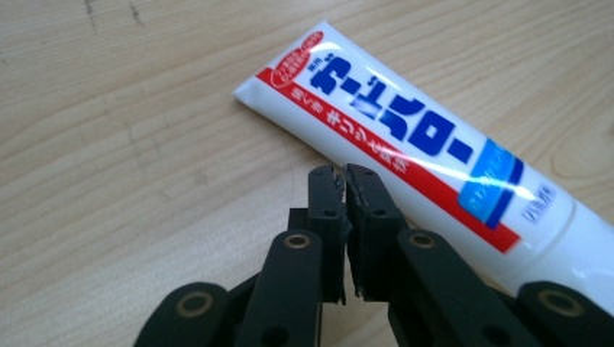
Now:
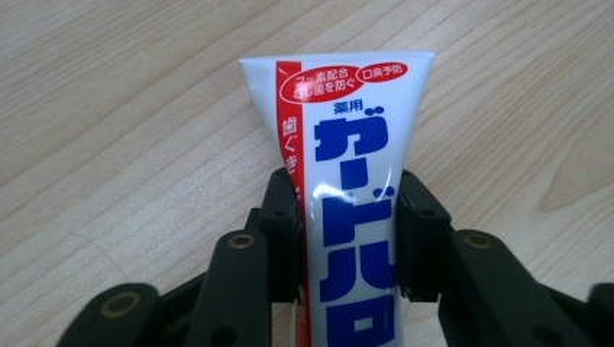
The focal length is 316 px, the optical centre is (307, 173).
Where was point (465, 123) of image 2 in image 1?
[540, 71]
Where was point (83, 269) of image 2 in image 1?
[242, 124]
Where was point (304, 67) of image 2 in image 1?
moved
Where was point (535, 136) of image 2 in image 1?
[595, 86]
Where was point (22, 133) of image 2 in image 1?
[213, 32]
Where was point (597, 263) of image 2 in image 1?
out of view
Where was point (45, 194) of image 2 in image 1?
[222, 70]
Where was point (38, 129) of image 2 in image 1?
[225, 31]
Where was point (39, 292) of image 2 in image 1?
[205, 136]
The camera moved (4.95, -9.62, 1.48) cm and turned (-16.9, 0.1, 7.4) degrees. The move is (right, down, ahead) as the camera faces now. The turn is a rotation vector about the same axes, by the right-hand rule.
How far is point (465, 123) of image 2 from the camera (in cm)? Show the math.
In image 1: (540, 71)
Lens distortion: small
Corrected for the turn = (540, 71) rotated by (16.9, -0.1, -7.4) degrees = (556, -83)
Shift in y = -83 - 123 = -206 px
Pixels from centre = -83 - 173 = -256 px
Depth = (focal length · move down - pixels from centre · move ahead) / shift = (316 · (-9.62) - (-256) · 1.48) / (-206) = (-3039.92 - (-378.88)) / (-206) = -2661.04 / (-206) = 12.9 cm
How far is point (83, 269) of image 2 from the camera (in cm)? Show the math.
In image 1: (242, 124)
Lens distortion: small
Corrected for the turn = (242, 124) rotated by (16.9, -0.1, -7.4) degrees = (223, 31)
Shift in y = 31 - 269 = -238 px
Pixels from centre = 31 - 173 = -142 px
Depth = (focal length · move down - pixels from centre · move ahead) / shift = (316 · (-9.62) - (-142) · 1.48) / (-238) = (-3039.92 - (-210.16)) / (-238) = -2829.76 / (-238) = 11.9 cm
